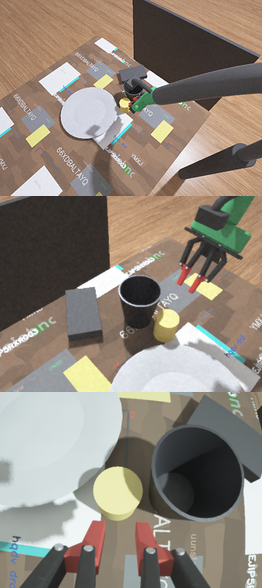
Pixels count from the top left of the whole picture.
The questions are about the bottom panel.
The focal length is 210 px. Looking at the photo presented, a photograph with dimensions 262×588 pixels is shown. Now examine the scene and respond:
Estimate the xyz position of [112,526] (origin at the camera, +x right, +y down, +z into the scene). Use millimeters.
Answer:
(-22, 45, 248)

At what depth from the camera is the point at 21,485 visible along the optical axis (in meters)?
0.24

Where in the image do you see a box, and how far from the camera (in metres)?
(236, 434), 0.269 metres

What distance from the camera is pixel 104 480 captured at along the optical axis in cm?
20.3

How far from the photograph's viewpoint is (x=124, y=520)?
251 mm

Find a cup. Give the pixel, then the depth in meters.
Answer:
[195,475], 0.250 meters

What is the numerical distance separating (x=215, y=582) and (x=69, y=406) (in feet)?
1.06

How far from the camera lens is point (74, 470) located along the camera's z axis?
248mm

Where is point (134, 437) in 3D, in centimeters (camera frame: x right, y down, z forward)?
(0.6, -7.2, 28.1)

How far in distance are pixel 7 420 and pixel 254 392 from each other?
2.02m

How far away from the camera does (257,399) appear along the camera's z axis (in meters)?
1.52

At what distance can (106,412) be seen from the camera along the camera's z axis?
272 mm

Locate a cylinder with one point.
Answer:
(117, 492)

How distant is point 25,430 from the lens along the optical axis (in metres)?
0.27

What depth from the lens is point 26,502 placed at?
0.23 m

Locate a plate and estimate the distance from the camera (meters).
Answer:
(40, 433), 0.268 meters
